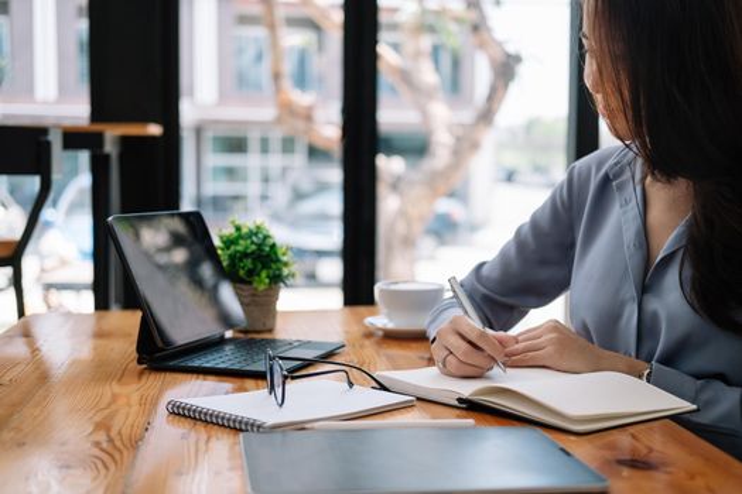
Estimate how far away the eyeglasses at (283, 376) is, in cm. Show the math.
Edges: (267, 393), (376, 377)
Real size across the line of sight ≈ 12.2 cm
Apparent size = √((376 - 267)² + (393 - 377)²) = 110 px
Focal length ≈ 920 px
Distance from the camera = focal length × real size / apparent size = 920 × 12.2 / 110 = 102.0 cm
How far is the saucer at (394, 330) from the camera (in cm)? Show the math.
Edges: (364, 319), (424, 337)
Real size across the line of sight ≈ 10.2 cm
Apparent size = √((424 - 364)² + (337 - 319)²) = 63 px
Distance from the camera = focal length × real size / apparent size = 920 × 10.2 / 63 = 149.0 cm
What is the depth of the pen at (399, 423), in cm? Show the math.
Edges: (303, 425), (475, 422)
Real size across the line of sight ≈ 17.1 cm
Apparent size = √((475 - 303)² + (425 - 422)²) = 172 px
Distance from the camera = focal length × real size / apparent size = 920 × 17.1 / 172 = 91.5 cm
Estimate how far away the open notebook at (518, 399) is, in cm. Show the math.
Edges: (389, 389), (696, 407)
Real size across the line of sight ≈ 33.9 cm
Apparent size = √((696 - 389)² + (407 - 389)²) = 308 px
Distance from the camera = focal length × real size / apparent size = 920 × 33.9 / 308 = 101.3 cm
